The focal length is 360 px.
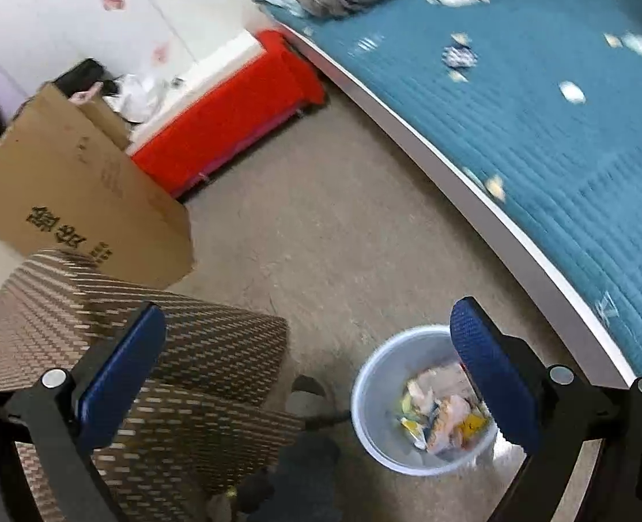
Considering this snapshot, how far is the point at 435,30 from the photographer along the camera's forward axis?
66.0 cm

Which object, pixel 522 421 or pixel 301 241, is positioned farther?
pixel 301 241

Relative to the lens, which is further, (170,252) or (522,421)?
(170,252)

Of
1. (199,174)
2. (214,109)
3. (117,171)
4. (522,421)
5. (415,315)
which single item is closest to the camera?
(522,421)

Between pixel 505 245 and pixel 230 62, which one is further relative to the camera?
pixel 230 62

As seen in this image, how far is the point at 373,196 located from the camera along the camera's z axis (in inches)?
42.82

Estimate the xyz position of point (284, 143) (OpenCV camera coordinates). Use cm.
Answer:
(-15.2, -48.4, 141.4)

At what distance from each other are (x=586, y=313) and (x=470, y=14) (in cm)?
70.8

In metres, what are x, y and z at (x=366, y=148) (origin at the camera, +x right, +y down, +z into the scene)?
(0.162, -0.392, 1.197)

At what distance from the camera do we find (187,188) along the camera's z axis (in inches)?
57.01

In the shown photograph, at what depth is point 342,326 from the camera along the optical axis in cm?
94.6

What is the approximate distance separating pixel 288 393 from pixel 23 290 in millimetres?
725

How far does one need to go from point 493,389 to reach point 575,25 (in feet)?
2.643

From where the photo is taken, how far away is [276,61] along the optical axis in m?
1.168

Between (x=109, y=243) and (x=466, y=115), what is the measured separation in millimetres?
1149

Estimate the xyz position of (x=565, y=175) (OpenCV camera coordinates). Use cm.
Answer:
(33.1, -10.0, 38.5)

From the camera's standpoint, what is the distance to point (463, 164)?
0.491 m

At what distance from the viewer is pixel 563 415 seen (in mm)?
58

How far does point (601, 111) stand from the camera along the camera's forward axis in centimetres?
38.6

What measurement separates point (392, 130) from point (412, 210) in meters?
0.327

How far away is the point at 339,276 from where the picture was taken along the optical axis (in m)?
1.018

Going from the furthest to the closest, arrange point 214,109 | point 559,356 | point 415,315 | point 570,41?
1. point 214,109
2. point 415,315
3. point 559,356
4. point 570,41
